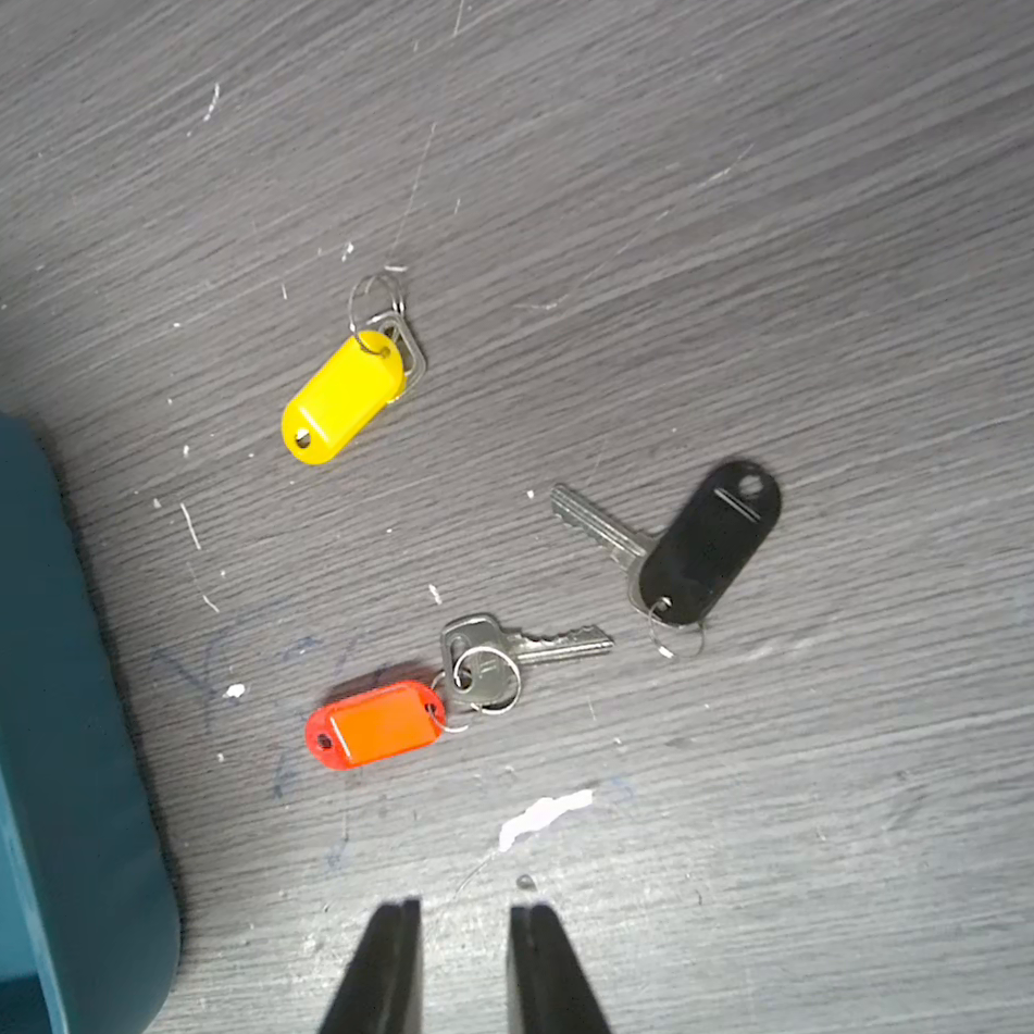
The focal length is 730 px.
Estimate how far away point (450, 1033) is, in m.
0.241
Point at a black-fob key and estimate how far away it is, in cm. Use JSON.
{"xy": [722, 523], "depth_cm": 20.8}
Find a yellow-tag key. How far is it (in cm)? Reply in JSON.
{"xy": [374, 364], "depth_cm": 23.2}
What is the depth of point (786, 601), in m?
0.206
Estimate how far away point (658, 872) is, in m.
0.219
